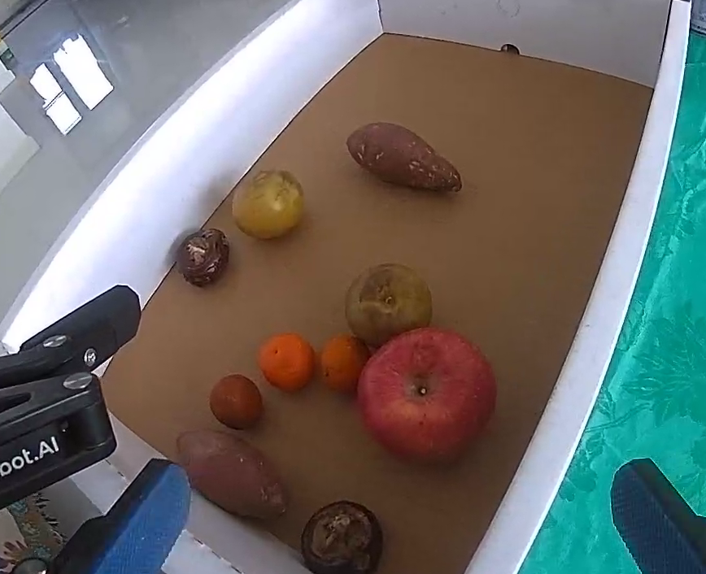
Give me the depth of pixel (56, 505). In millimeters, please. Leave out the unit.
689
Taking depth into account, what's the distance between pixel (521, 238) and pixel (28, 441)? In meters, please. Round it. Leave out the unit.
0.29
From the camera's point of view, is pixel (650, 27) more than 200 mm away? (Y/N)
Y.
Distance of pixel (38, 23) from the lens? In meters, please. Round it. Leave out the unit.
3.17
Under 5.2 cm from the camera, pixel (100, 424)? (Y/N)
N.
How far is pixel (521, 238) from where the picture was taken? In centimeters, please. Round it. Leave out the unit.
31
